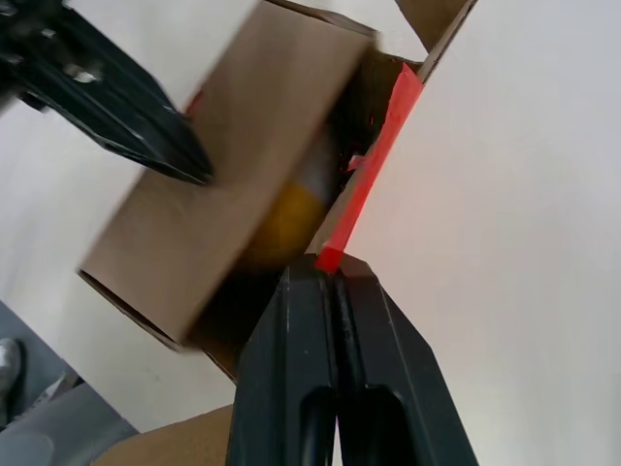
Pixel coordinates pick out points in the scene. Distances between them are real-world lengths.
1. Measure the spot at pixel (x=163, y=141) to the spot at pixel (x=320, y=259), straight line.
The segment joining the spot at pixel (x=163, y=141) and the spot at pixel (x=320, y=259) has a length of 8.2 cm.
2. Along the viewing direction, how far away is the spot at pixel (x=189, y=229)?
The spot at pixel (x=189, y=229) lies at roughly 13.6 cm from the camera.
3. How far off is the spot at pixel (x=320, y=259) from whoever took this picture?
Along the camera's viewing axis, the spot at pixel (x=320, y=259) is 8.1 cm out.
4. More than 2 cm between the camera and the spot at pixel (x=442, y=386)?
Yes.
